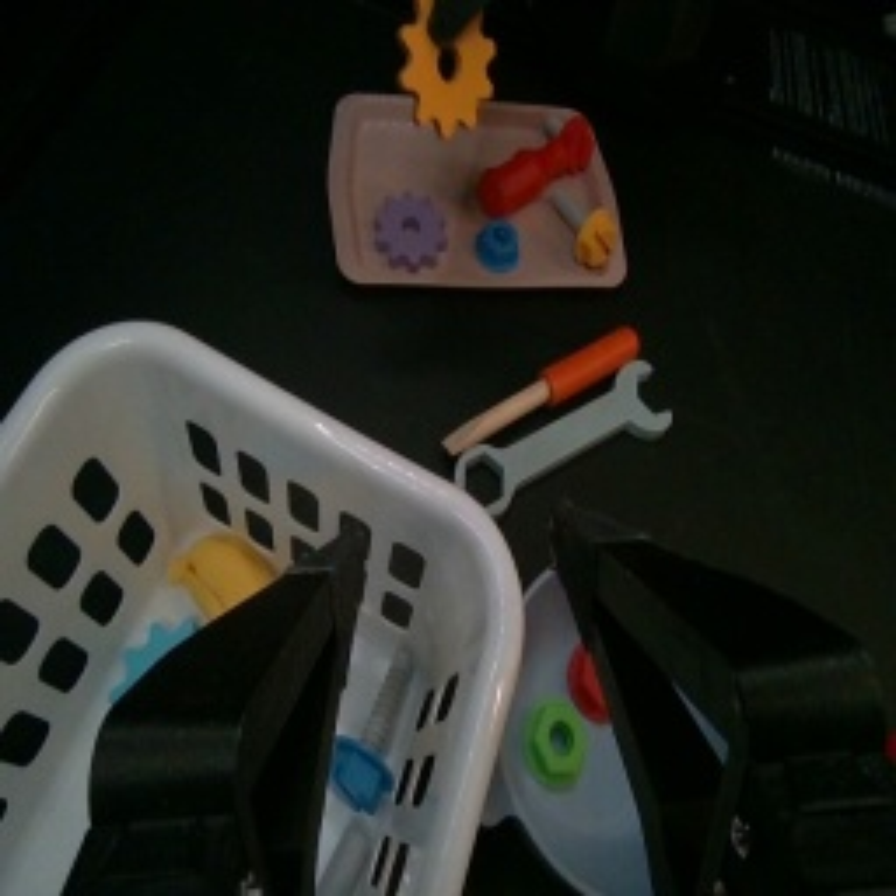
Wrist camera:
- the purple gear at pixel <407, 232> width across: 49 millimeters
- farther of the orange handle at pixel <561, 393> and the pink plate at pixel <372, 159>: The pink plate
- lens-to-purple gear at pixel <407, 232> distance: 368 millimeters
